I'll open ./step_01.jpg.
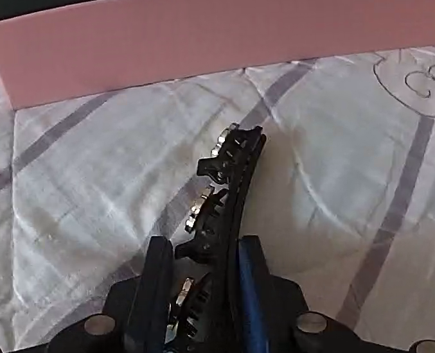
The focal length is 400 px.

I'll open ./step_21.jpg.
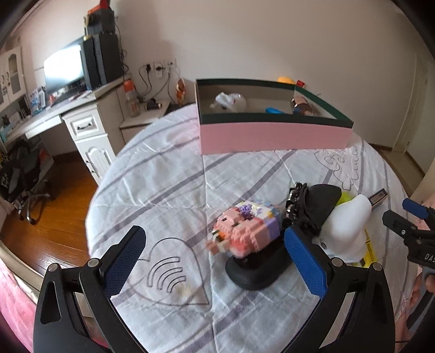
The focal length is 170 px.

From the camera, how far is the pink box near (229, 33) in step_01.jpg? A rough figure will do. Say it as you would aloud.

sixteen centimetres

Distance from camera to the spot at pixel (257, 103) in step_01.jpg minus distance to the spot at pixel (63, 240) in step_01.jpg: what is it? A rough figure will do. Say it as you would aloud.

five centimetres

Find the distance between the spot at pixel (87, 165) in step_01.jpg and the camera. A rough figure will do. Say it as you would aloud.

fourteen centimetres

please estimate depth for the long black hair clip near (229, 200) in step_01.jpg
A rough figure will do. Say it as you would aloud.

thirteen centimetres

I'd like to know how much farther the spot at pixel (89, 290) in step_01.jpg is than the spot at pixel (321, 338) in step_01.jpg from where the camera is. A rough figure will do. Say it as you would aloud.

four centimetres

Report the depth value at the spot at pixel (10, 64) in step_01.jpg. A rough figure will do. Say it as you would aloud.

fourteen centimetres

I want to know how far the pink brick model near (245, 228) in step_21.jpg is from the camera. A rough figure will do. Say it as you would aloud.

eleven centimetres

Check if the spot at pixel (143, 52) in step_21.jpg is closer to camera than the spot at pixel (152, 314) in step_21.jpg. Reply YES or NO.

NO

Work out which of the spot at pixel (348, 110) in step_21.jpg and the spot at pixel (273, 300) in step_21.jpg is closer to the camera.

the spot at pixel (273, 300) in step_21.jpg

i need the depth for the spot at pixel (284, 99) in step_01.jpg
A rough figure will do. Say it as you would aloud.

seventeen centimetres

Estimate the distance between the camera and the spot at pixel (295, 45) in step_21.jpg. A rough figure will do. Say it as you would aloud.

ninety centimetres

